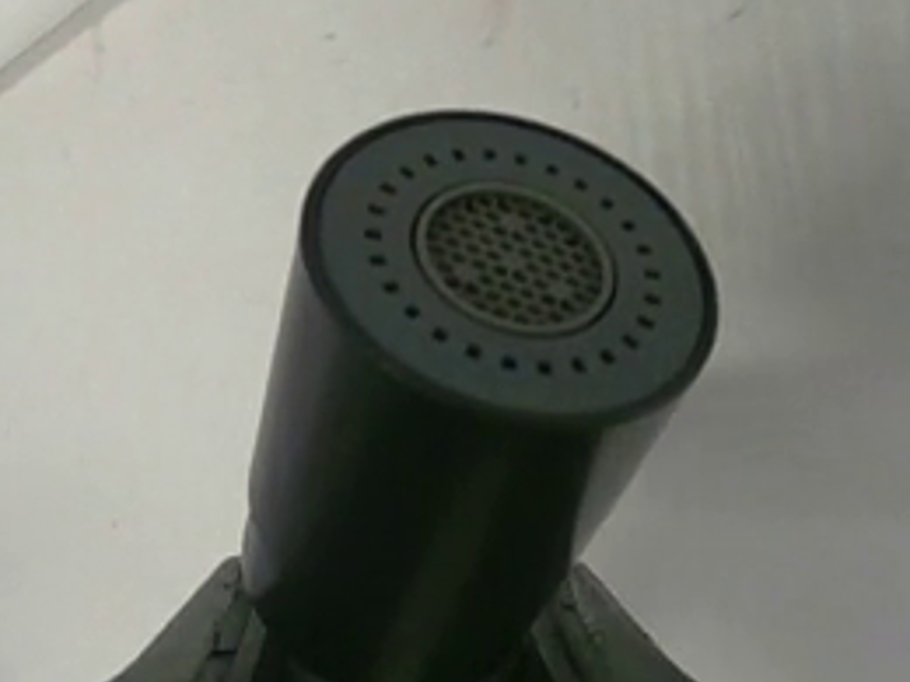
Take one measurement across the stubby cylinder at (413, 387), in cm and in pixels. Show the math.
Real span ≈ 2.6 cm
Edge pixels: (285, 305), (606, 510)
Span in pixels = √((606 - 285)² + (510 - 305)²) = 381 px
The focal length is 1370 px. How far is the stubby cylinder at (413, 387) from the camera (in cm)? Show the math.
Depth = focal length × real span / span in pixels = 1370 × 2.6 / 381 = 9.3 cm
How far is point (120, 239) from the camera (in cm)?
25.9
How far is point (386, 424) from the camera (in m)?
0.085
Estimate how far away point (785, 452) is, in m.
0.176
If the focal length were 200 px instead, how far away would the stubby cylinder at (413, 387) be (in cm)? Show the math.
Depth = focal length × real span / span in pixels = 200 × 2.6 / 381 = 1.4 cm
